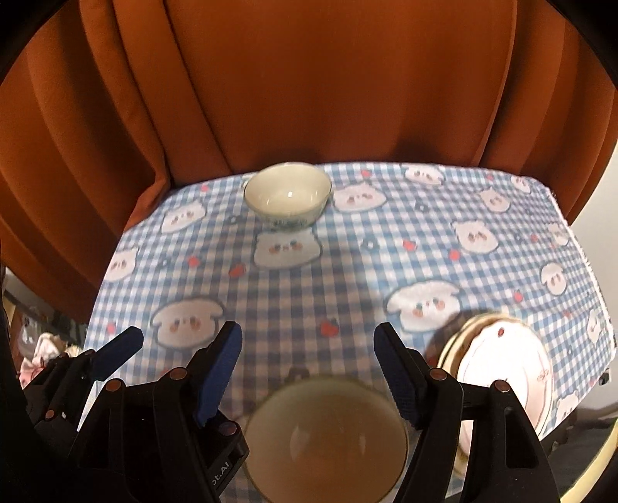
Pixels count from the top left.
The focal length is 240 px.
In camera coordinates, pixel x=386, y=421 has a depth of 5.8 inches.
Weighing pixel x=465, y=322 against pixel x=182, y=248 for camera distance, the nearer is pixel x=465, y=322.
Given pixel x=157, y=373 and pixel x=379, y=220, the farther one from the lens is pixel x=379, y=220.
Weighing pixel x=323, y=137 against pixel x=458, y=322 for camera distance, the nearer is pixel x=458, y=322.
